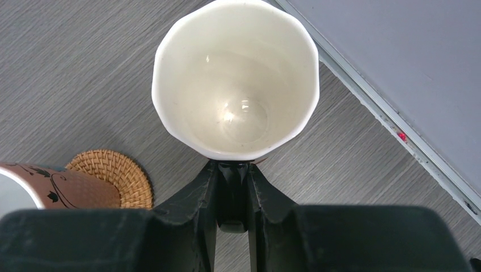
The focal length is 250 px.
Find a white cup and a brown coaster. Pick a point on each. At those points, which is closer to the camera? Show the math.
White cup: pixel (236, 82), depth ≈ 15.3 cm
Brown coaster: pixel (104, 164), depth ≈ 22.8 cm
Comparison: 15.3 < 22.8
Closer to the camera: white cup
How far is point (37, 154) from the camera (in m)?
0.237
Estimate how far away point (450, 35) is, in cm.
24.7
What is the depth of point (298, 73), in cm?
12.5
